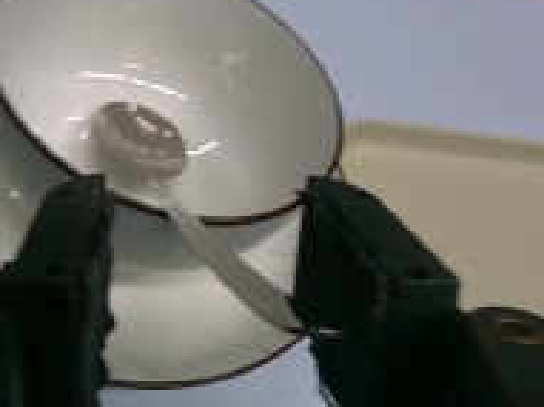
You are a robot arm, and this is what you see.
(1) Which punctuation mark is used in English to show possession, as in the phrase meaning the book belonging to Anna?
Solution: The apostrophe
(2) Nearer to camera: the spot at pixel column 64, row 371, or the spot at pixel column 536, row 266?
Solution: The spot at pixel column 64, row 371
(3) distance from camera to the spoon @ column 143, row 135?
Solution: 19.7 cm
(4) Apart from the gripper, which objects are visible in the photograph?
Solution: Spoon, white dark-rimmed dishes, beige tray
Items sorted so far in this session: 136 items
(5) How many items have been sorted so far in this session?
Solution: 136 items
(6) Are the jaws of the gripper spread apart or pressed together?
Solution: The jaws are spread apart.
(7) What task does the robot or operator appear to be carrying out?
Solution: Handling tableware
